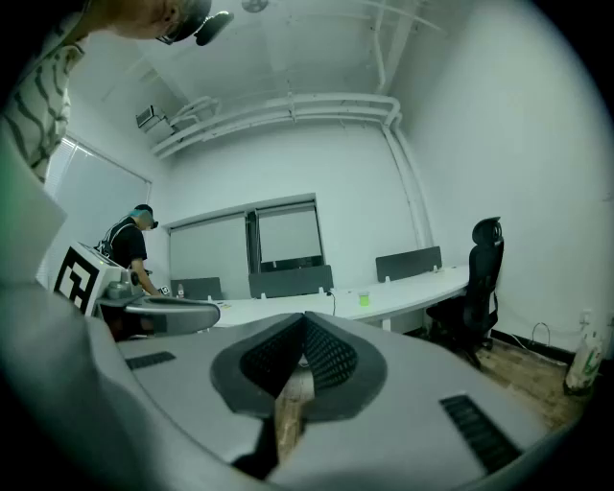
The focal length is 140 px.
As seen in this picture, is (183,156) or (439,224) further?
(183,156)

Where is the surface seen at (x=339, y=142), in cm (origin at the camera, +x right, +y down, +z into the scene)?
(43.1, -124.6, 160.0)

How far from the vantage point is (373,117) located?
150.7 centimetres

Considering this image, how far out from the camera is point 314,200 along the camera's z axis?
165.9 centimetres

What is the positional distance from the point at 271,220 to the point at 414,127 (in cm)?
220.7

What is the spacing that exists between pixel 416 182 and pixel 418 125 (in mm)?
770

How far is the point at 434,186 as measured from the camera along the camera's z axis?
1290 millimetres

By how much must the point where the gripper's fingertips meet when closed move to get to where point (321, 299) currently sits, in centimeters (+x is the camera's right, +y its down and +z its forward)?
(13.9, 39.6, 97.4)

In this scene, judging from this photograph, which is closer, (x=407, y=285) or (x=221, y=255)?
(x=407, y=285)

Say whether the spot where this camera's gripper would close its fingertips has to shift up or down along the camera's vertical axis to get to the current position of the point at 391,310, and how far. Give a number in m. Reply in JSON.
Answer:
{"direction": "down", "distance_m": 0.323}

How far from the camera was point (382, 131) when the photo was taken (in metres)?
1.616

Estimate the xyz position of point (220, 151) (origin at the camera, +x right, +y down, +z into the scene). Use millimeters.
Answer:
(-1170, -1257, 1664)

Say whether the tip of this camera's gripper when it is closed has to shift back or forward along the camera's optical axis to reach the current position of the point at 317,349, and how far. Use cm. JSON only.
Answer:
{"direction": "back", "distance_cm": 2.2}

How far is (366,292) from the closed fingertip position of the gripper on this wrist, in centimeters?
83.0

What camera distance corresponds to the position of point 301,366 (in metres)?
1.199

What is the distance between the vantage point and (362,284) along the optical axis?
1359 mm

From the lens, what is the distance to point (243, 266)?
156.3cm

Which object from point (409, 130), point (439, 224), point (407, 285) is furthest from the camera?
point (409, 130)

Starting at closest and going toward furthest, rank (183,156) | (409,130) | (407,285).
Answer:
(407,285) → (409,130) → (183,156)

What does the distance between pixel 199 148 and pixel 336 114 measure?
6.663 ft

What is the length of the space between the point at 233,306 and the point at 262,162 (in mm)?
1584

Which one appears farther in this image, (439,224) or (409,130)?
(409,130)

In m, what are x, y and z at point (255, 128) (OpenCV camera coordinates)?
(-0.687, -1.582, 1.690)

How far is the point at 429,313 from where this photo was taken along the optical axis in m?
1.015

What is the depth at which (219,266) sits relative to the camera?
157.0 cm

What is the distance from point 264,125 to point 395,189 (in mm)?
1937

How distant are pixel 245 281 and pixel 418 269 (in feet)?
6.029
